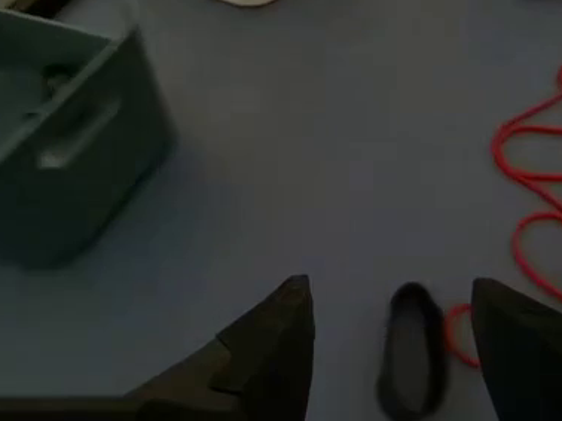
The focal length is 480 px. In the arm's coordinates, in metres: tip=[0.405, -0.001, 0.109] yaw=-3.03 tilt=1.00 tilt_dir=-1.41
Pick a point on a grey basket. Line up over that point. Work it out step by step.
Grey basket: pixel (3, 104)
Where the gripper would land: (398, 418)
Gap right in the picture ≈ -0.259 m
Gap up in the picture ≈ 0.207 m
Picture right, in the arm's axes = (cos(yaw), sin(yaw)) = (cos(-3.03), sin(-3.03)) = (-0.994, -0.111)
Picture up, in the arm's axes = (-sin(yaw), cos(yaw)) = (0.111, -0.994)
Move = gap right × picture right + gap up × picture up = -0.259 × (-0.994, -0.111) + 0.207 × (0.111, -0.994) = (0.280, -0.177) m
Target = tip + move = (0.405, -0.001) + (0.280, -0.177) = (0.685, -0.178) m
Distance to move = √(0.280² + (-0.177)²) = 0.331 m
Already lined up (within 0.02 m)? 0.331 ≥ 0.02, so no
